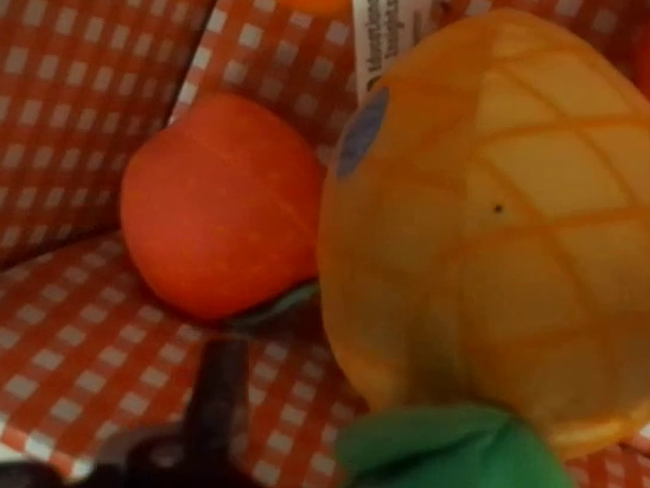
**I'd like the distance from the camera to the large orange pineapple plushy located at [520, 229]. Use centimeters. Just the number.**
15.0

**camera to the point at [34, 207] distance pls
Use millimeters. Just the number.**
209

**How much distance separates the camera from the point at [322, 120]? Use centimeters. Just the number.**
24.1

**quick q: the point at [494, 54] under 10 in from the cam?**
Yes

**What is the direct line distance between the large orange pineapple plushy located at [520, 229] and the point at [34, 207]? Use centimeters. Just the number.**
12.0

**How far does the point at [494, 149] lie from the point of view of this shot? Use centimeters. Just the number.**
15.5

